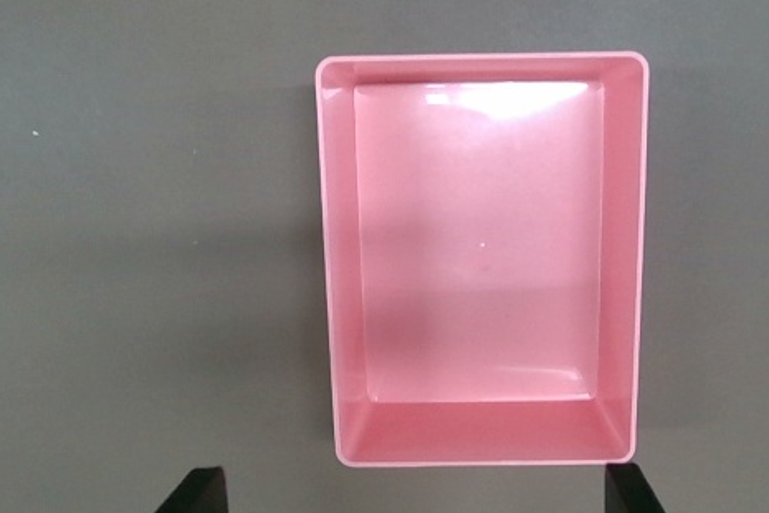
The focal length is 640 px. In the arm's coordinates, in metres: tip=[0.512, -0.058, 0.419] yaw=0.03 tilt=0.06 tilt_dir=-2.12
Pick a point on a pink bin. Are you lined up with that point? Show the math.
Pink bin: pixel (331, 258)
Going straight down, the gripper lands at: (457, 231)
Offset right in the image ≈ -0.095 m
Offset up in the image ≈ -0.007 m
Image right, in the arm's axes = (cos(yaw), sin(yaw)) = (cos(0.03), sin(0.03)) = (1.000, 0.030)
Image up, in the arm's axes = (-sin(yaw), cos(yaw)) = (-0.030, 1.000)
Move = offset right × image right + offset up × image up = -0.095 × (1.000, 0.030) + (-0.007) × (-0.030, 1.000) = (-0.095, -0.010) m
Goal = tip + move = (0.512, -0.058) + (-0.095, -0.010) = (0.417, -0.068) m
Distance to move = √((-0.095)² + (-0.010)²) = 0.096 m
Lined up (within 0.02 m)? 0.096 ≥ 0.02, so no
